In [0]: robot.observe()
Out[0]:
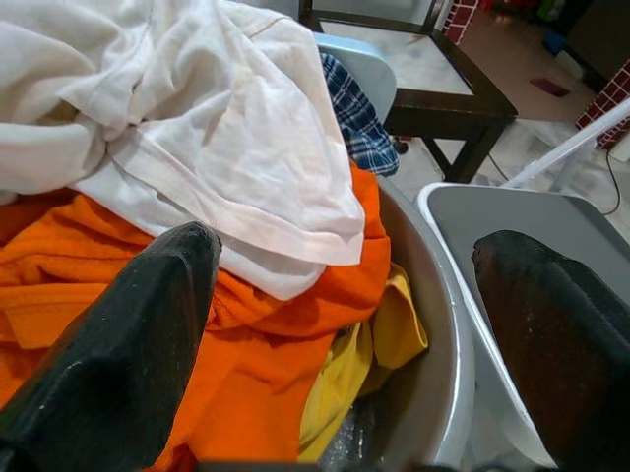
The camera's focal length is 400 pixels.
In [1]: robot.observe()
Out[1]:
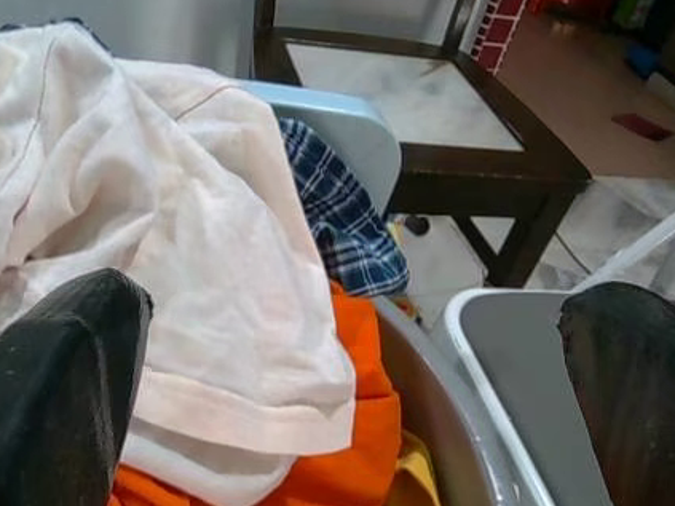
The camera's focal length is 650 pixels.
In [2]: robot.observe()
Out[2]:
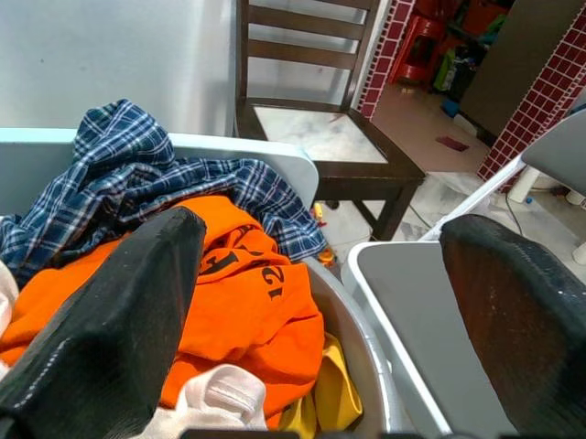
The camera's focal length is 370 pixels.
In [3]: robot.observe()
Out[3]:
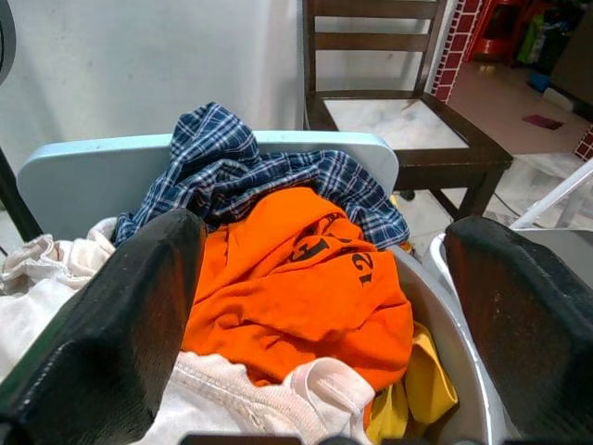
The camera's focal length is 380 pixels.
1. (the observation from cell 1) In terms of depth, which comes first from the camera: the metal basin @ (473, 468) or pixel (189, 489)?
Pixel (189, 489), it seems.
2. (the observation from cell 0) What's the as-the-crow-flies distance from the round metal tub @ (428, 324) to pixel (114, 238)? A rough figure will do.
Somewhere around 20 centimeters.
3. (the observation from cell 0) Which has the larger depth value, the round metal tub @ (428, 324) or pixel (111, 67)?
It would be the round metal tub @ (428, 324).
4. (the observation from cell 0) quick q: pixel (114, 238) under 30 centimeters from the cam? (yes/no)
Yes
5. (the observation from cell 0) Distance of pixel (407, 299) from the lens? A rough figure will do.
Roughly 27 centimeters.
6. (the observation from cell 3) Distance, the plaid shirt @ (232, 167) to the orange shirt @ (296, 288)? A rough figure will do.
The distance is about 13 centimeters.
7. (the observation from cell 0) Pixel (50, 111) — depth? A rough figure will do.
Maybe 13 centimeters.
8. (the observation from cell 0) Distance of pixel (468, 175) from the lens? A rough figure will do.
Roughly 87 centimeters from the viewpoint.
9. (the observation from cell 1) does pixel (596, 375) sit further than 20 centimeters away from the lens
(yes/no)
No
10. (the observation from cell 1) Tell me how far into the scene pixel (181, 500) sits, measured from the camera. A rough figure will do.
Depth: 17 centimeters.
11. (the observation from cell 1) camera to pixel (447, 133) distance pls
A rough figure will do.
88 centimeters from the camera.
